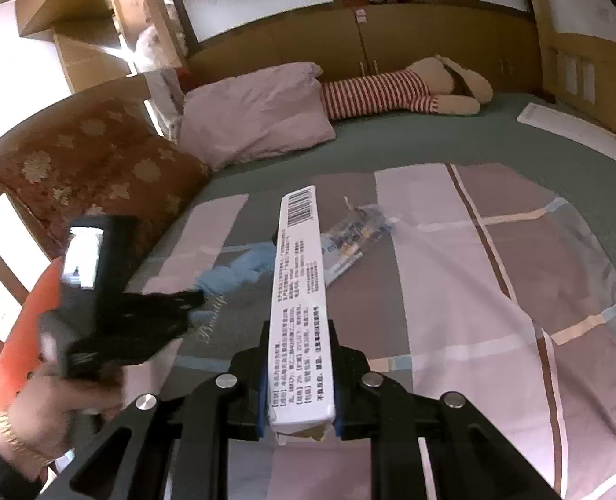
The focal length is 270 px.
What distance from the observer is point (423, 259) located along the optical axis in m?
0.316

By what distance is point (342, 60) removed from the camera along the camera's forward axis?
99.5 cm

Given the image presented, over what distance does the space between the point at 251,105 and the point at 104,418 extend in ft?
2.772

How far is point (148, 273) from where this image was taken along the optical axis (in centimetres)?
44.7

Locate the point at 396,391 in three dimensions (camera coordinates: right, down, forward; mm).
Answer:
(26, 40, 68)

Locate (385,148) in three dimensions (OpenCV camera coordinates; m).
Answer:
(0.184, -0.242, 0.597)

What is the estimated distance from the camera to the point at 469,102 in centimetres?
69.0

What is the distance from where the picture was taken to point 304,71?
0.793 meters

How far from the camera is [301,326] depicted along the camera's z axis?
0.092 m

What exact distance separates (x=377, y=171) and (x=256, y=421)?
20.41 inches

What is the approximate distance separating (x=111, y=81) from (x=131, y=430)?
99.4cm

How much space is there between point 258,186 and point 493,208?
18.77 inches

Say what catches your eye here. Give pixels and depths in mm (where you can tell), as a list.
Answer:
- clear packet (353,239)
- striped plush toy (384,89): 787 mm
- long white box (300,292): 103 mm
- blue cloth (239,270): 293 mm

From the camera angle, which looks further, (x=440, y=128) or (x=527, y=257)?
(x=440, y=128)

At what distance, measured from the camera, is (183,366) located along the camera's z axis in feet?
0.924

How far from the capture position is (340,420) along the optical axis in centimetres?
6.3

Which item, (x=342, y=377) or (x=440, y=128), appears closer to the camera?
(x=342, y=377)

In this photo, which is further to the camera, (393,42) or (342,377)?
(393,42)
